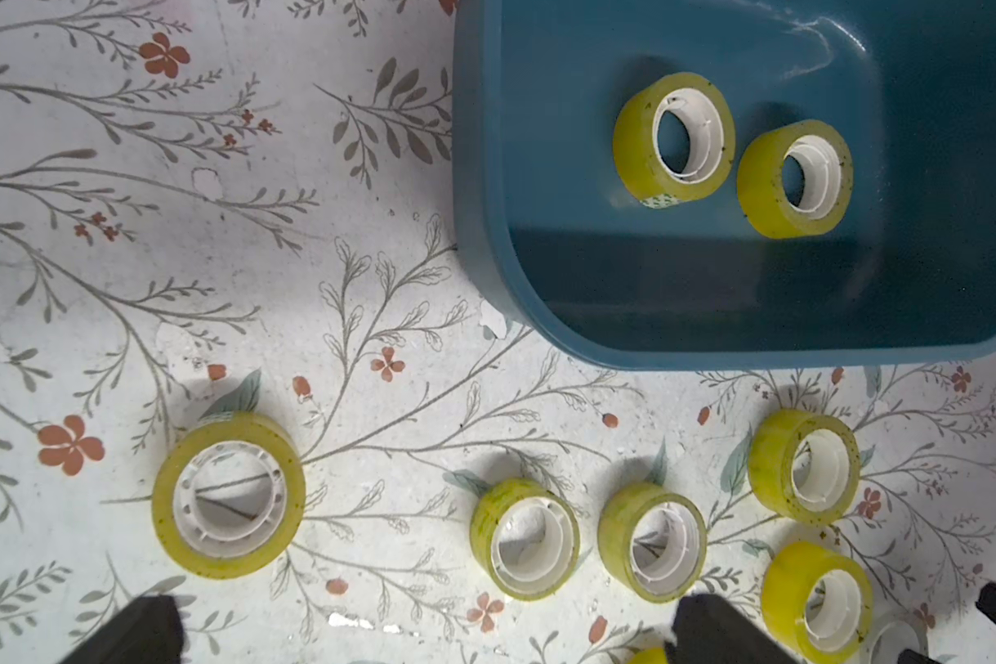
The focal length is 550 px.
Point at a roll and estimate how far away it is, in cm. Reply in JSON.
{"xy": [809, 142], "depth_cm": 25.0}
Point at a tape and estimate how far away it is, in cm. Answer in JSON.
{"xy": [684, 95], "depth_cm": 22.8}
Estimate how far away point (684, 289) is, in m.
0.25
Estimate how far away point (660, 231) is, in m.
0.24
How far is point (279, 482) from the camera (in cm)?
19.1
